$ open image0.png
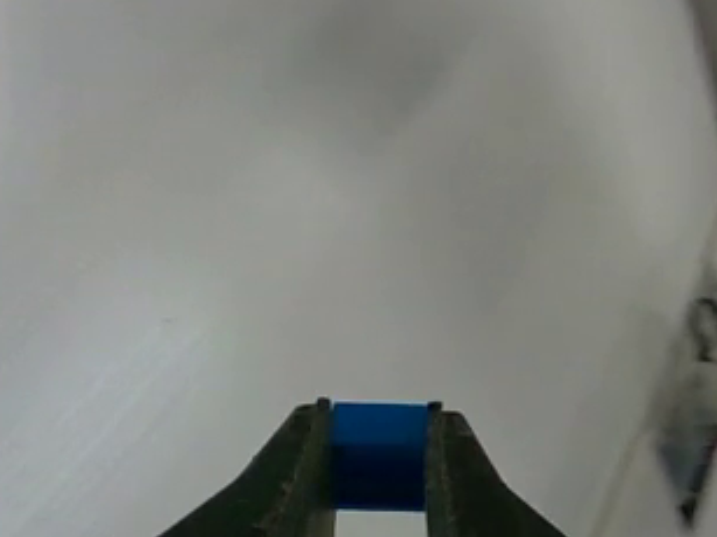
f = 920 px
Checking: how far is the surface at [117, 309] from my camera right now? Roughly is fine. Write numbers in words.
Three hundred twenty-two millimetres.
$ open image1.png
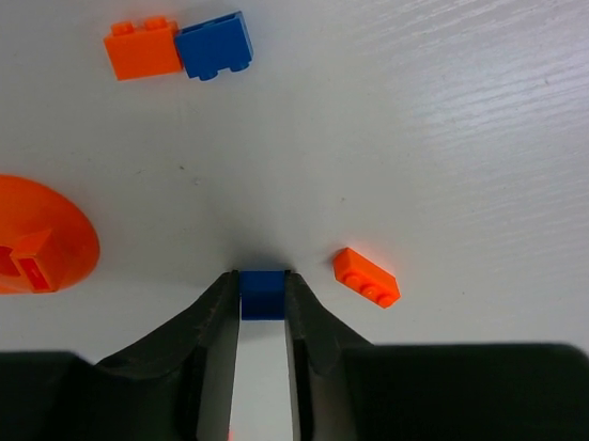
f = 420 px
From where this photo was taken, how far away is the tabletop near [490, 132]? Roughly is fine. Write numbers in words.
One hundred seventeen millimetres.
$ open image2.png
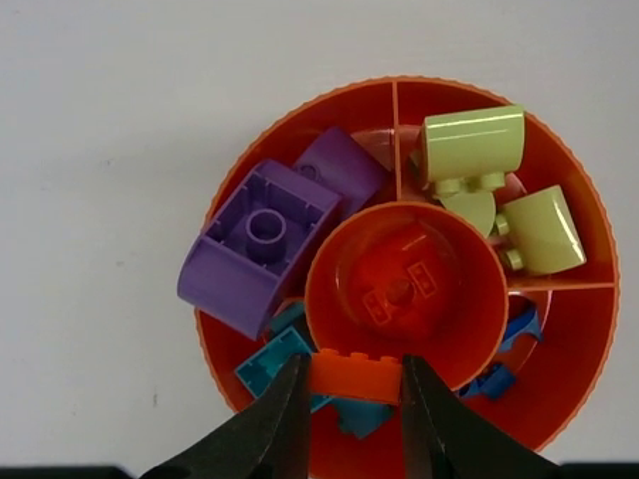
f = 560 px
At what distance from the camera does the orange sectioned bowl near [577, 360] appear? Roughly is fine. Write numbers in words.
Two hundred millimetres.
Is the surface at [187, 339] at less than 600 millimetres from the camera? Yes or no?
Yes.
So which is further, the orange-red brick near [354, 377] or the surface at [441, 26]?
The surface at [441, 26].
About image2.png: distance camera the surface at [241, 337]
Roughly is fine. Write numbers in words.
Two hundred nineteen millimetres.
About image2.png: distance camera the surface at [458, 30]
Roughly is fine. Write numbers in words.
Two hundred seventy-eight millimetres.
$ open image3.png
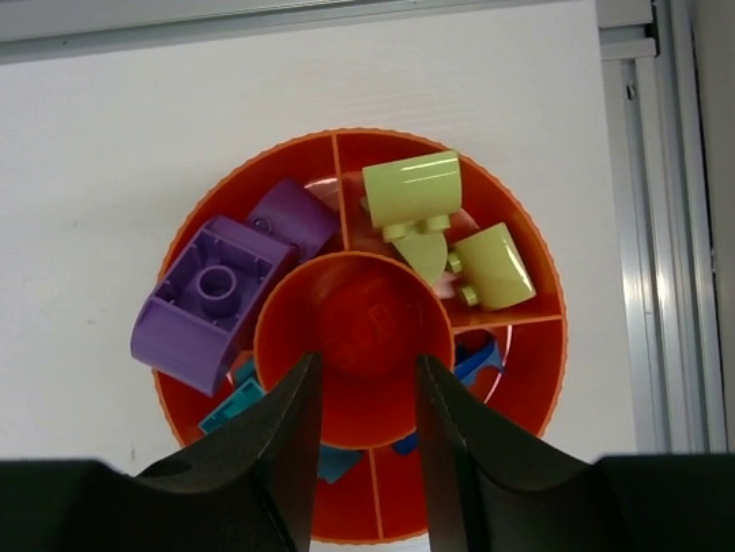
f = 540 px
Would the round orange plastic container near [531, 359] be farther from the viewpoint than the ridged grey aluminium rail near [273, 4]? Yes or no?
No.
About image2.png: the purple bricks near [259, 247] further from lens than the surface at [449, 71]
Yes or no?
No.
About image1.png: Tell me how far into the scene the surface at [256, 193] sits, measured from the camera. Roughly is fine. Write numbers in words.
One hundred twenty-seven millimetres.
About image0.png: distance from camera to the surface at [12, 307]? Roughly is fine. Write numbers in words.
Two hundred ninety-three millimetres.
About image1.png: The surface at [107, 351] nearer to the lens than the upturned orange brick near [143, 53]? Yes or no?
No.
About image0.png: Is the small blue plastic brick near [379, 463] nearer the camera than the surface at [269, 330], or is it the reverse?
The small blue plastic brick near [379, 463].
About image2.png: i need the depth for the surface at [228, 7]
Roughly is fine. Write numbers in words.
Two hundred ninety-two millimetres.
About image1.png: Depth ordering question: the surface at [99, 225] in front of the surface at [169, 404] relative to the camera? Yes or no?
No.
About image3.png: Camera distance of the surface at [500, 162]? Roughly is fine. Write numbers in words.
Two hundred seventy-eight millimetres.
